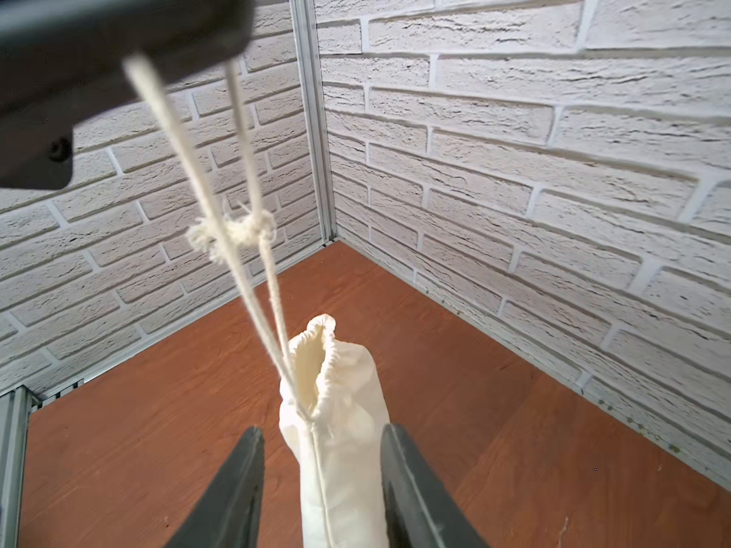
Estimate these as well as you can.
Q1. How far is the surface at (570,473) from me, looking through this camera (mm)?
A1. Approximately 422 millimeters.

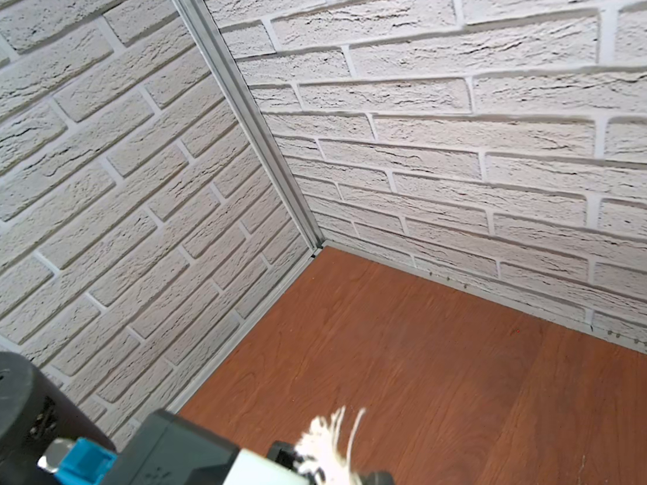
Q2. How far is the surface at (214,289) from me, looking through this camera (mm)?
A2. Approximately 845 millimeters.

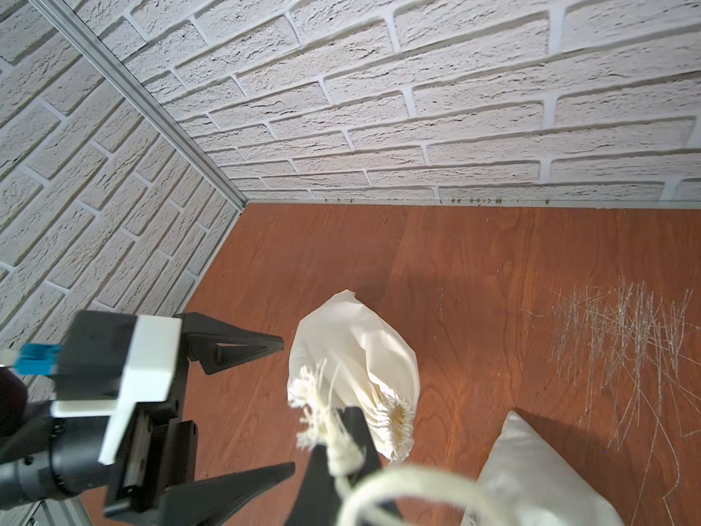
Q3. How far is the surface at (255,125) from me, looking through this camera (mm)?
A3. Approximately 607 millimeters.

